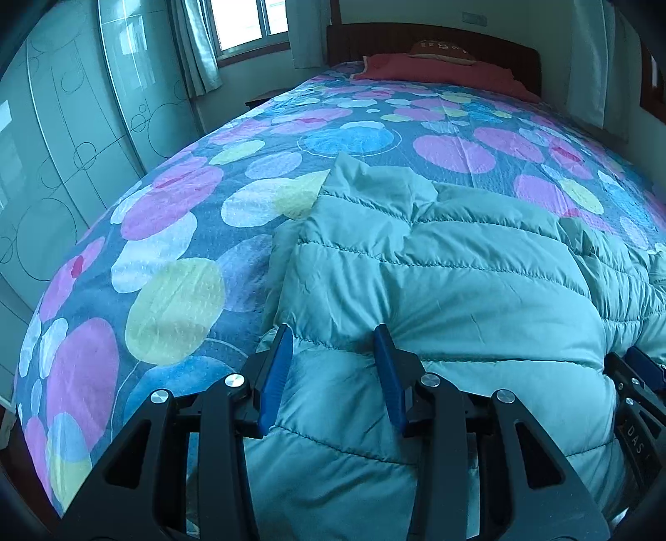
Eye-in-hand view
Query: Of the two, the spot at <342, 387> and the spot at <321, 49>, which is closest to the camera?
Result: The spot at <342, 387>.
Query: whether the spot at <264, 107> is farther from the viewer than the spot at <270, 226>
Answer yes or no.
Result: Yes.
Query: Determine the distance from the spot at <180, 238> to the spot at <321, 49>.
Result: Approx. 168.9 centimetres.
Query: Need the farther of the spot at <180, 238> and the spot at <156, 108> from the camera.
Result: The spot at <156, 108>.
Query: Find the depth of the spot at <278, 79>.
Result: Approx. 153.4 centimetres.
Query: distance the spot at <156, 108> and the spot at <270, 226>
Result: Approx. 217.4 centimetres.
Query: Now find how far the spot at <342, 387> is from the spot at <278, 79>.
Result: Approx. 211.1 centimetres.
